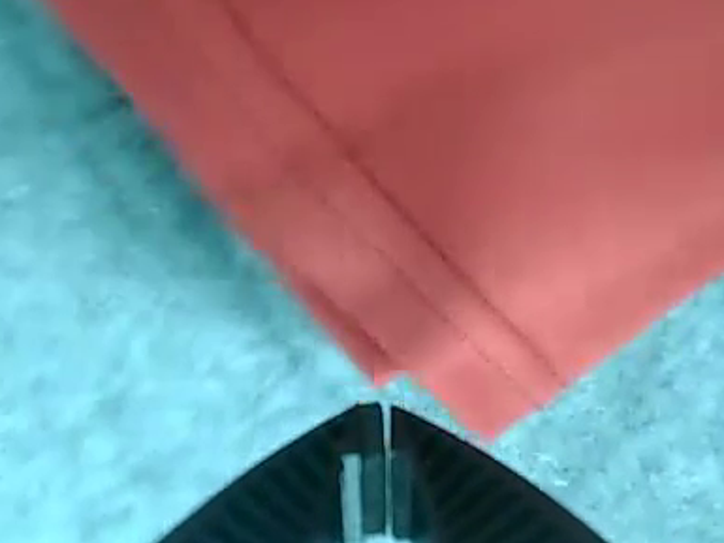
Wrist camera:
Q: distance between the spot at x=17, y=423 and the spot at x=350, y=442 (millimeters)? 55
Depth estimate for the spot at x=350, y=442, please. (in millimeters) 120
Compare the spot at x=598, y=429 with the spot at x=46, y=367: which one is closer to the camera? spot at x=46, y=367
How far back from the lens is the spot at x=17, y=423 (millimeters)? 138
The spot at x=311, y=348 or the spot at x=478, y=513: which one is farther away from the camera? spot at x=311, y=348
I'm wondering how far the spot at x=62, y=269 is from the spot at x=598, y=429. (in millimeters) 96
